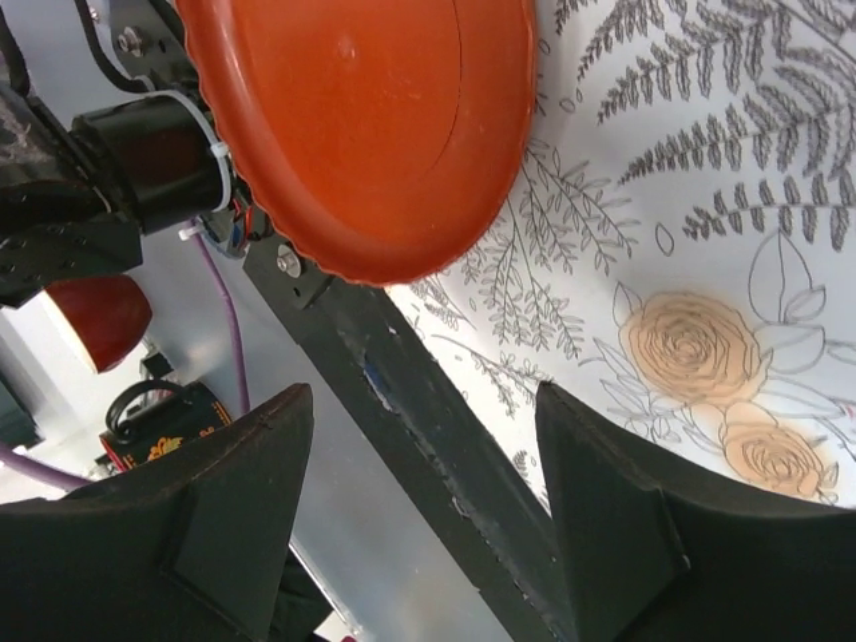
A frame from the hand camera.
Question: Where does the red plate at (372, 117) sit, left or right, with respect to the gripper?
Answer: Left.

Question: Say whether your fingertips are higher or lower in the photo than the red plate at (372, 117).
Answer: Lower.

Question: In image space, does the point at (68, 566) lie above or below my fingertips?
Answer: Below.

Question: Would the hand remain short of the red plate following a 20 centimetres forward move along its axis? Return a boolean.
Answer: False

